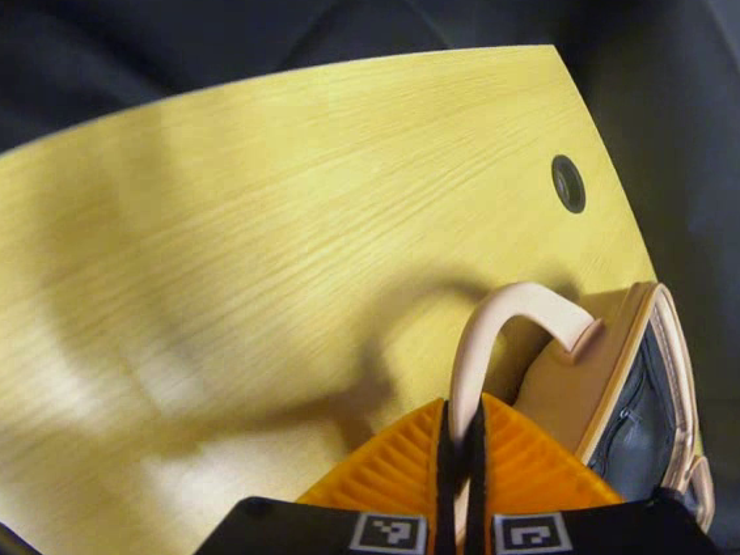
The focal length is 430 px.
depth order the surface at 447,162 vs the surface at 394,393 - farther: the surface at 447,162
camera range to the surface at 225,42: 17 inches
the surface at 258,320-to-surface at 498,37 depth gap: 8 inches
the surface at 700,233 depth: 14 inches
